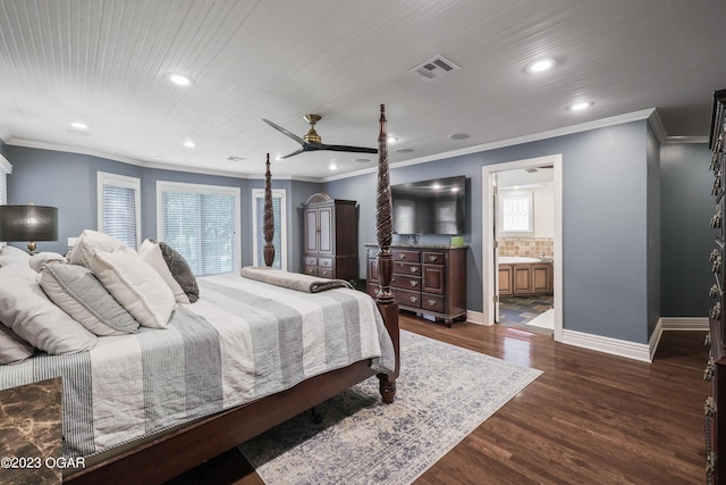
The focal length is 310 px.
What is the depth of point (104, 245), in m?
1.54
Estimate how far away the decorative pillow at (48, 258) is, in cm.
186.1
